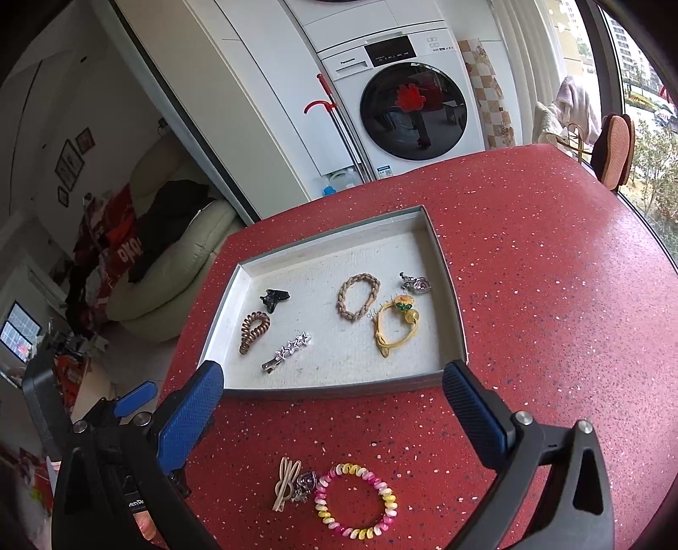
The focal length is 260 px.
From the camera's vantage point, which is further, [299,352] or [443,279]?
[299,352]

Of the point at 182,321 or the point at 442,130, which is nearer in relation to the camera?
the point at 442,130

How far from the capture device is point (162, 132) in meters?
1.45

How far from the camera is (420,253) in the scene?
0.29 m

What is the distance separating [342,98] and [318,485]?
4.081 ft

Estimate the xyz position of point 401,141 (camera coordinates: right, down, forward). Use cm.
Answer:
(32.5, -68.9, 104.8)

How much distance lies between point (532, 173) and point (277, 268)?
44.4 centimetres

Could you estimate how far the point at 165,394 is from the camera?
13.15 inches

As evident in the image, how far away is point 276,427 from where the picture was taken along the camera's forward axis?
23.0 centimetres

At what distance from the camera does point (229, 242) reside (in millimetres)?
573

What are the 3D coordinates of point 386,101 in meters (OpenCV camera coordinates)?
(0.238, -0.821, 0.907)

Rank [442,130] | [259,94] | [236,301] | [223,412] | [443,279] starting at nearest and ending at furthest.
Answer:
[443,279] → [223,412] → [236,301] → [259,94] → [442,130]

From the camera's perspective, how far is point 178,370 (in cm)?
35.9

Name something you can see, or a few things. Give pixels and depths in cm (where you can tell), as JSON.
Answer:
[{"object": "star clip", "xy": [287, 350], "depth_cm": 27.7}, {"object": "multicoloured coil bracelet", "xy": [356, 501]}, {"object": "beige clip", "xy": [284, 482], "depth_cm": 18.4}]

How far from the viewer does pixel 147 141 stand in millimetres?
1499

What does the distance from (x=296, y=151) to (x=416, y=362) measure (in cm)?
109.9

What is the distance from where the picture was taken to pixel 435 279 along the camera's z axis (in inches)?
10.09

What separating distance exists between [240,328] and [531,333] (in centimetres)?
34.7
